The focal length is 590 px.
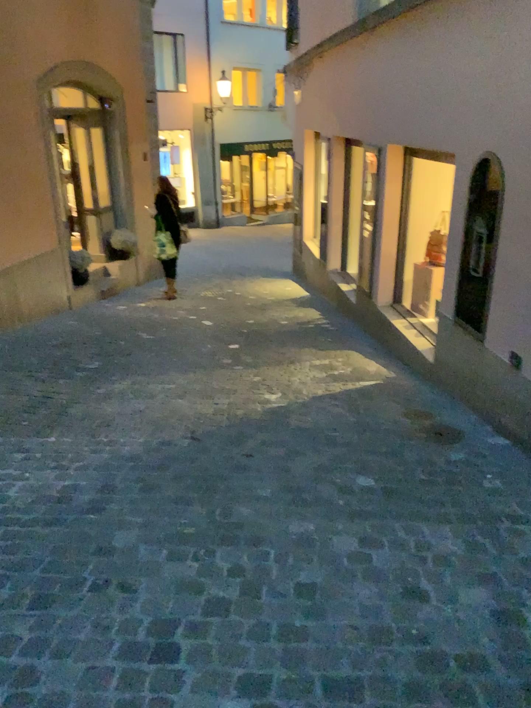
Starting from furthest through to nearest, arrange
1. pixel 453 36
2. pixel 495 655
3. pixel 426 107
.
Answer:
pixel 426 107 > pixel 453 36 > pixel 495 655

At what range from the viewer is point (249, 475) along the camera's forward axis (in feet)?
9.66

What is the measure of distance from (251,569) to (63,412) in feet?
7.16

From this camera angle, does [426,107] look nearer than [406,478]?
No

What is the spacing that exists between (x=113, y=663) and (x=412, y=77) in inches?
171

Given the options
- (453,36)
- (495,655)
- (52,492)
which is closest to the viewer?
(495,655)

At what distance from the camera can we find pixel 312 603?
1.99 meters

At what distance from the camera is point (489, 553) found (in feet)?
7.38

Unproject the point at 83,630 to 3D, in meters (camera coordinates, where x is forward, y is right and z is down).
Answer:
(1.90, -0.59, 0.92)

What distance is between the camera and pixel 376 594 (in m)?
2.02

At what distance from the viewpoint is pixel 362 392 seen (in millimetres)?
4137

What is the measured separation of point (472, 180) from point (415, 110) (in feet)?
4.11

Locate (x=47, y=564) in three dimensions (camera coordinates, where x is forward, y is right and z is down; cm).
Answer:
(227, -84, 84)

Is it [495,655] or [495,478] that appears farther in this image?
[495,478]

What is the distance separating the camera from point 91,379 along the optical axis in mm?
4574

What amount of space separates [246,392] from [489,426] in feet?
5.37

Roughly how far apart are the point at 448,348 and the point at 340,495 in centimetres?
180

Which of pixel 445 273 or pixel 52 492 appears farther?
pixel 445 273

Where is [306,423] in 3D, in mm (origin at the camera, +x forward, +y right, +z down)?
(3609, 263, 474)

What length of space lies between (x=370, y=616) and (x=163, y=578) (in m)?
0.76

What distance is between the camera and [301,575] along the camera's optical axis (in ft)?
7.04

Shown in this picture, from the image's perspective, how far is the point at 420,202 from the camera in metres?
4.12

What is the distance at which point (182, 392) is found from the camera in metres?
4.23
